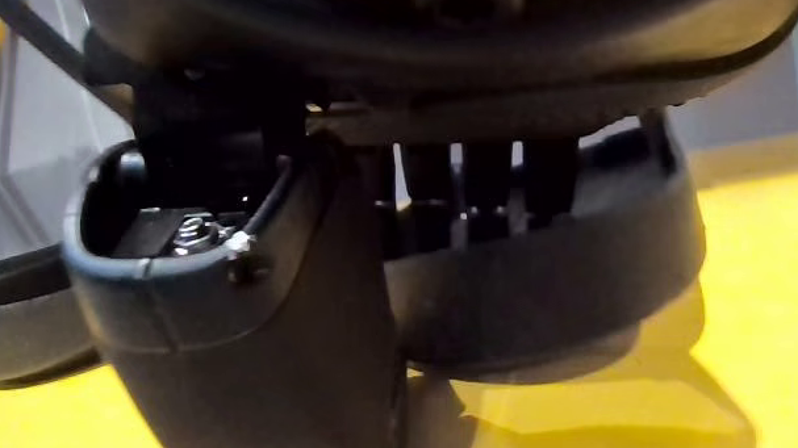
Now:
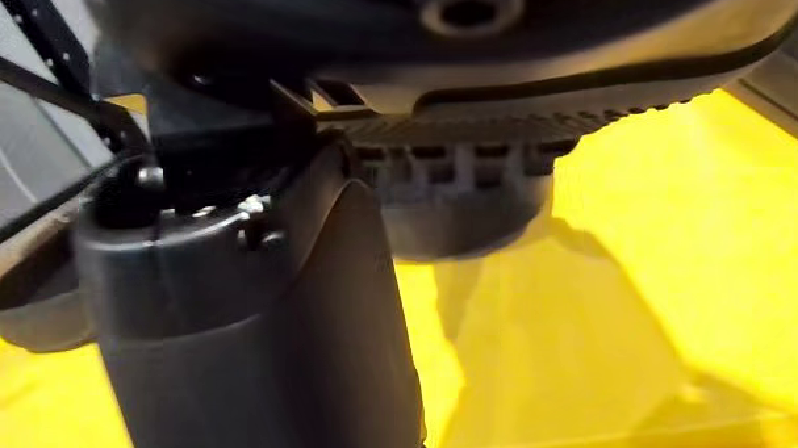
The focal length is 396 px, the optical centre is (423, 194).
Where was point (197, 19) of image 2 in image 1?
on the gripper
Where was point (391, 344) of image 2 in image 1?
on the gripper
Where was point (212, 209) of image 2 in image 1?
on the gripper
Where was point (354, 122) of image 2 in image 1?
on the gripper
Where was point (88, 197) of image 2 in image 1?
on the gripper
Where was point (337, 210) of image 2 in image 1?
on the gripper
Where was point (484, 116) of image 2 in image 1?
on the gripper
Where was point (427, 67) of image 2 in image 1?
on the gripper
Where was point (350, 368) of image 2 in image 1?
on the gripper
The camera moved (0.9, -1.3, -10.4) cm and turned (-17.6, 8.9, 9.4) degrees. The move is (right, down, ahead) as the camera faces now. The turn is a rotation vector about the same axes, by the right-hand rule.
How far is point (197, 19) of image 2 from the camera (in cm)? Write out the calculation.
Same point in image 1: it moves with the camera, so can't triangulate
Depth by eye ≈ 5.1 cm
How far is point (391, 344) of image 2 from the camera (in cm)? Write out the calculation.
Same point in image 1: it moves with the camera, so can't triangulate
Depth by eye ≈ 7.1 cm
